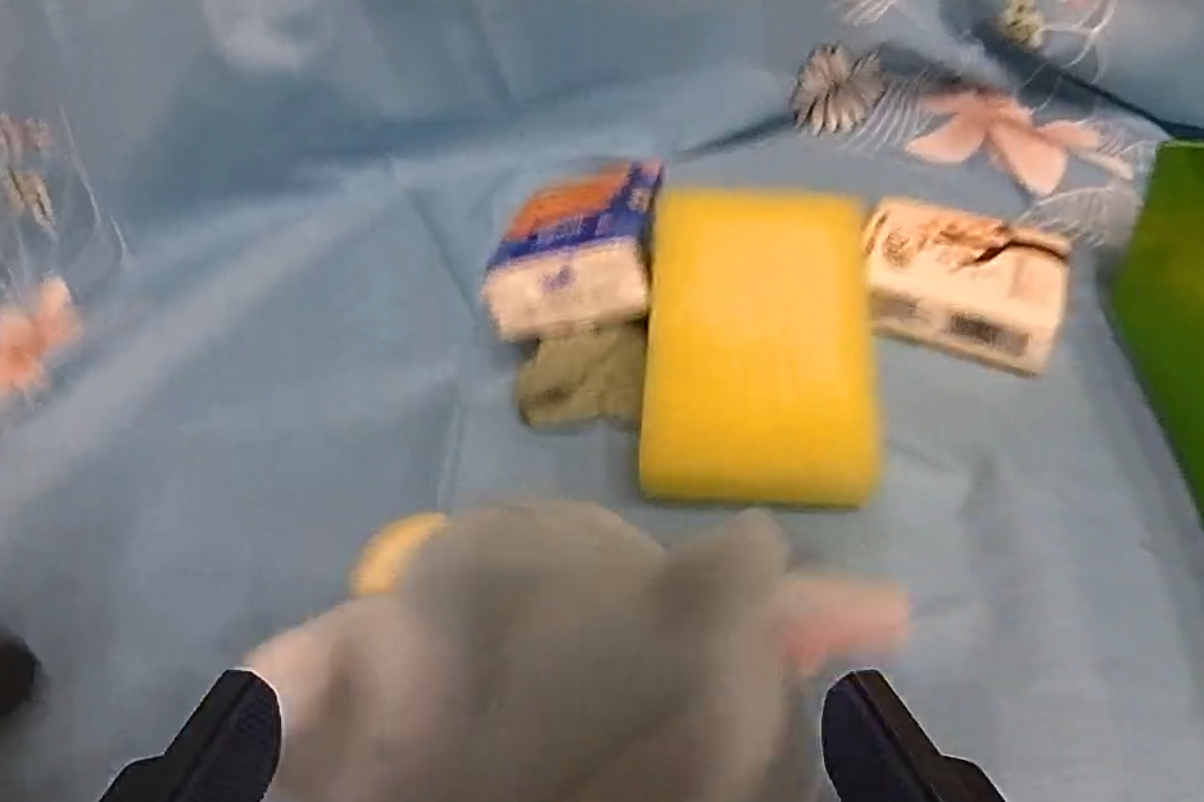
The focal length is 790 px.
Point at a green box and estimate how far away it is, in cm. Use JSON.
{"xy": [1190, 343], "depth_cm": 17.8}
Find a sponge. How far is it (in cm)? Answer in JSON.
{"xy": [763, 406], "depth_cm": 20.2}
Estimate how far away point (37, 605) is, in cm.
27.6
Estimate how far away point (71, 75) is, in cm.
36.0
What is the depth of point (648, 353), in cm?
21.4
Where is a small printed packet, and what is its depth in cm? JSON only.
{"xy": [969, 284], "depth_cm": 22.4}
